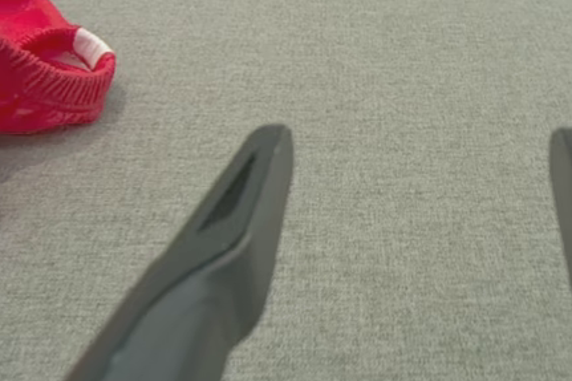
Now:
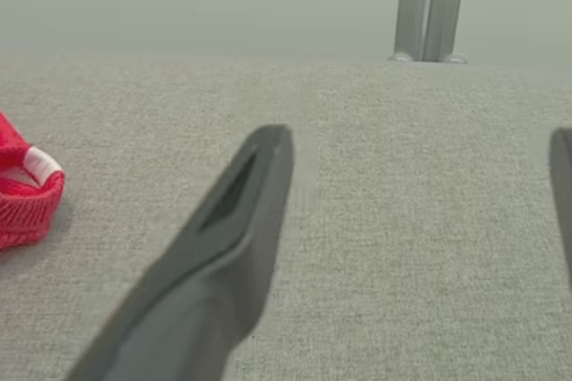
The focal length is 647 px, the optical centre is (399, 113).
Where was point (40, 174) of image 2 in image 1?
[90, 56]
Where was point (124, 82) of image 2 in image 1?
out of view
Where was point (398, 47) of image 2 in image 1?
out of view
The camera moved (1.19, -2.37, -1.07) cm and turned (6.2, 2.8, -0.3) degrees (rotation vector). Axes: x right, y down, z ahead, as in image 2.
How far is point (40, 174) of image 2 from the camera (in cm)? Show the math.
Match in image 1: (90, 56)
Lens distortion: small
Corrected for the turn = (90, 56) rotated by (-6.2, -2.8, 0.3) degrees = (52, 124)
Disparity in y = 124 - 174 = -50 px
Pixels from centre = 124 - 113 = 11 px
Depth = (focal length * move down - pixels from centre * move ahead) / disparity = (647 * (-2.37) - 11 * (-1.07)) / (-50) = (-1533.39 - (-11.77)) / (-50) = -1521.62 / (-50) = 30.4 cm
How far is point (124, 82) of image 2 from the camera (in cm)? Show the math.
Match in image 1: out of view, so can't triangulate
Estimated depth: about 42.2 cm
